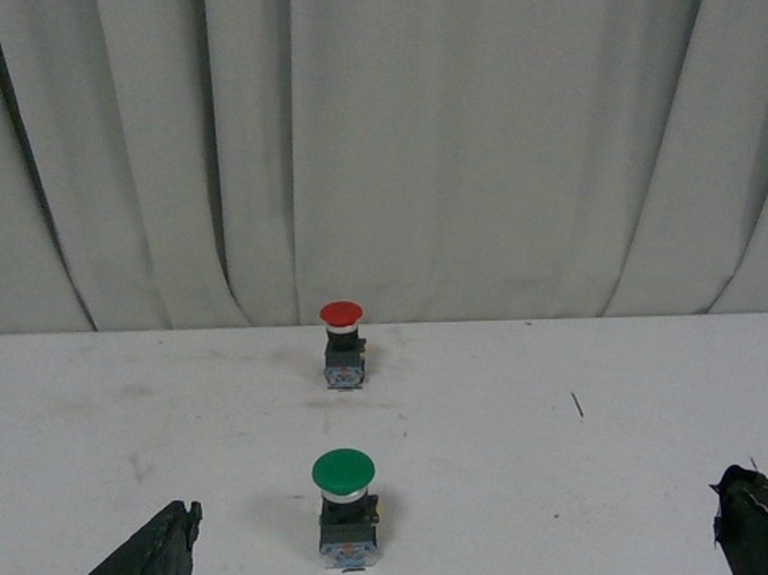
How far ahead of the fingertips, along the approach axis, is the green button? 23.3 centimetres.
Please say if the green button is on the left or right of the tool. Left.
